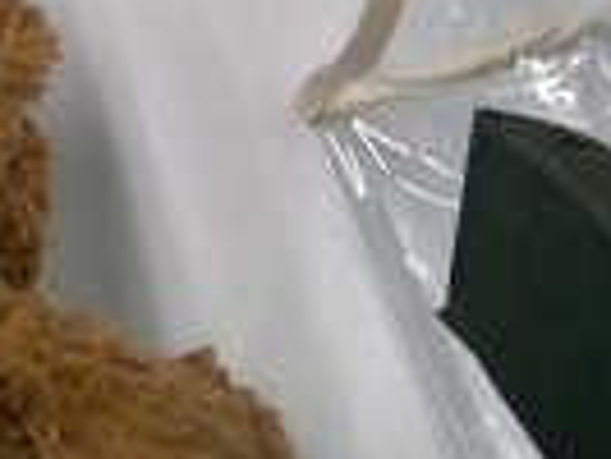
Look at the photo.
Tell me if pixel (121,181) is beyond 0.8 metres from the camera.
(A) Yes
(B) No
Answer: B
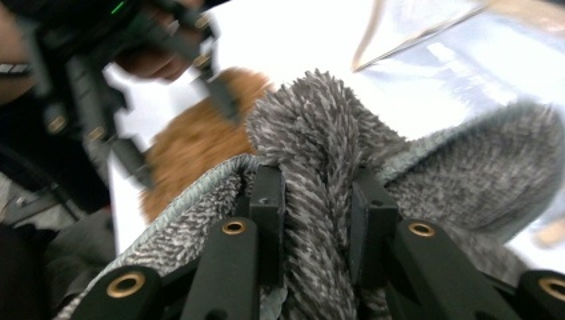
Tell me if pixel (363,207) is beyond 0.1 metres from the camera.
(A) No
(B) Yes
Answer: A
